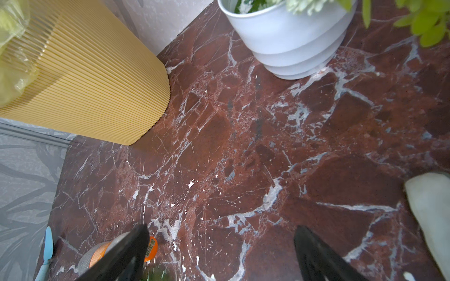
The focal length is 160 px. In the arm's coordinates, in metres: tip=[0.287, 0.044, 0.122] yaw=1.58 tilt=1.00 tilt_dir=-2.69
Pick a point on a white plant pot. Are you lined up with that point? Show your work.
White plant pot: at (294, 43)
Where the gripper would land if lowered vertically: (272, 222)
Error right in the image ≈ 0.062 m
Error up in the image ≈ 0.144 m
Image right, in the arm's axes = (cos(yaw), sin(yaw)) = (cos(1.58), sin(1.58)) = (-0.009, 1.000)
Image up, in the arm's axes = (-sin(yaw), cos(yaw)) = (-1.000, -0.009)
Move = error right · image right + error up · image up = 0.062 · (-0.009, 1.000) + 0.144 · (-1.000, -0.009) = (-0.145, 0.061) m
Goal = tip + move = (0.287, 0.044) + (-0.145, 0.061) = (0.142, 0.105) m
Distance to move = √((-0.145)² + 0.061²) = 0.157 m
Lined up (within 0.02 m)? 0.157 ≥ 0.02, so no
